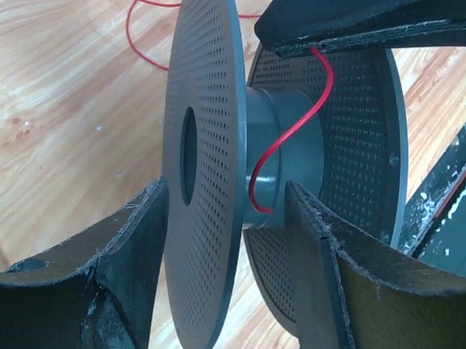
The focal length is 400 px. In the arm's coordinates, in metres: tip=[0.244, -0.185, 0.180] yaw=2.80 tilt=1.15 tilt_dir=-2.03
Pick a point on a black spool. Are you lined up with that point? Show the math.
Black spool: pixel (204, 101)
Going straight down, the gripper lands at: (225, 189)
Gap right in the picture ≈ -0.006 m
Gap up in the picture ≈ 0.037 m
Picture right, in the arm's axes = (cos(yaw), sin(yaw)) = (cos(2.80), sin(2.80)) = (-0.942, 0.335)
Picture up, in the arm's axes = (-sin(yaw), cos(yaw)) = (-0.335, -0.942)
Move = gap right × picture right + gap up × picture up = -0.006 × (-0.942, 0.335) + 0.037 × (-0.335, -0.942) = (-0.007, -0.037) m
Target = tip + move = (0.244, -0.185) + (-0.007, -0.037) = (0.237, -0.222) m
Distance to move = √((-0.007)² + (-0.037)²) = 0.038 m
Lined up (within 0.02 m)? 0.038 ≥ 0.02, so no
